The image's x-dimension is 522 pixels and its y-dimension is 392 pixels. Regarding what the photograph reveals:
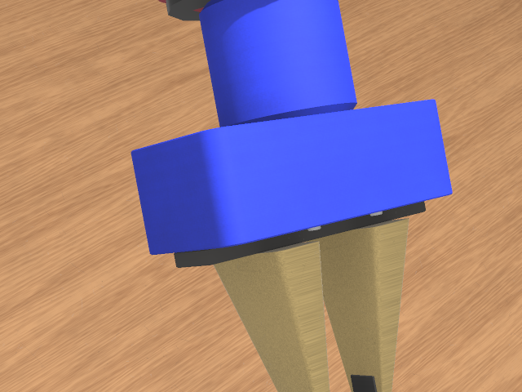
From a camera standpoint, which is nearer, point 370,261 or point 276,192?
point 276,192

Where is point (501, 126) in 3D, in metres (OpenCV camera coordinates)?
(0.514, -0.149, 1.967)

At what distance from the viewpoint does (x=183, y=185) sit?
327 mm

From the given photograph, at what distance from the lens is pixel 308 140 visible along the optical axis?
1.105 ft

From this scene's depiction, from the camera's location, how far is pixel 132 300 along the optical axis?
1500 millimetres

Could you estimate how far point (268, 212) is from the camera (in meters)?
0.321

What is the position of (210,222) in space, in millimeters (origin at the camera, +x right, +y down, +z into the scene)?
(-17, 9, 318)

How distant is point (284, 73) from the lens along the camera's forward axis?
0.342 meters

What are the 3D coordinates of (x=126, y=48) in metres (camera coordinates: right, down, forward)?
(-0.274, -0.299, 1.866)

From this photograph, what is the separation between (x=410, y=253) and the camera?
5.546 ft

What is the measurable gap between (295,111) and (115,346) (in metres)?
1.156

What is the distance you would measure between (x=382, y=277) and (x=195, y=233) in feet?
0.281

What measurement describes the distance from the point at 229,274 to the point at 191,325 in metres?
1.155

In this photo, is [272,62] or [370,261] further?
[370,261]

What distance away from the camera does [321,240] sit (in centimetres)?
38.8

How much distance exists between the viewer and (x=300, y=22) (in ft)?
1.128

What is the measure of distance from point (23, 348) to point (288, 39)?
1.164 metres

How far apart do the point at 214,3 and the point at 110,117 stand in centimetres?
141.6

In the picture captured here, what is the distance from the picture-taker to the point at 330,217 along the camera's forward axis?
0.340 meters

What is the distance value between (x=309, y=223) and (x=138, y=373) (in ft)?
3.737

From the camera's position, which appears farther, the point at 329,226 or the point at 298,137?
the point at 329,226
